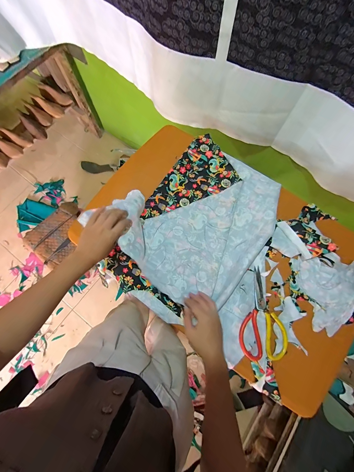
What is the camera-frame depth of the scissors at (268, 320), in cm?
49.3
